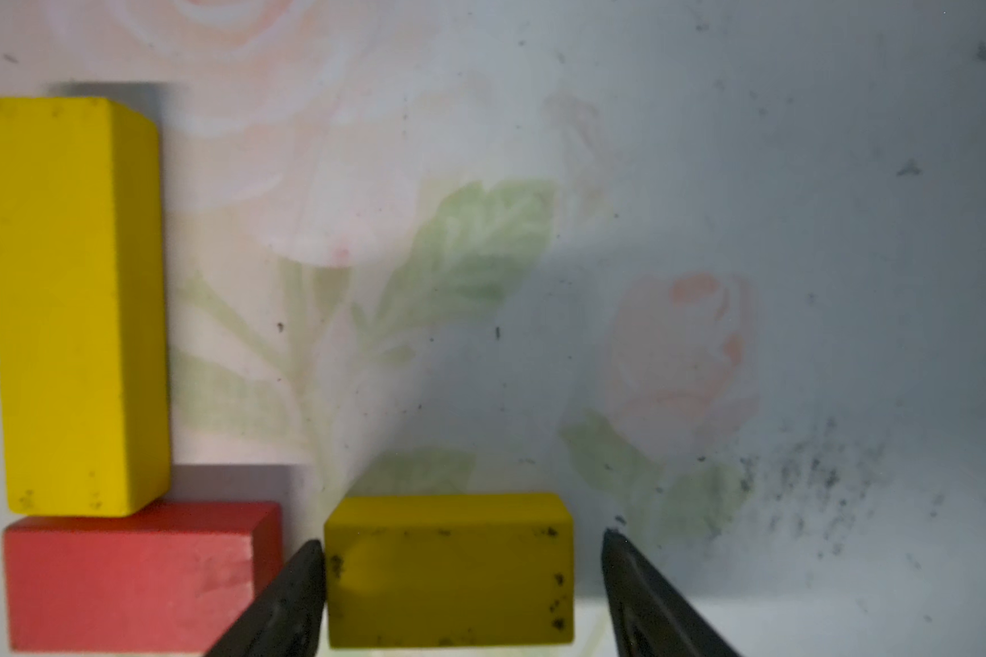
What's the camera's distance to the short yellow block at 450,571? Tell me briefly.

Its depth is about 88 mm.

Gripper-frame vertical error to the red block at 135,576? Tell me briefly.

Move 3 mm down.

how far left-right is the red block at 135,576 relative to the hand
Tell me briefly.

Around 77 mm to the left.

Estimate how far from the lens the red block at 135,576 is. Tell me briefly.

Close to 92 mm.

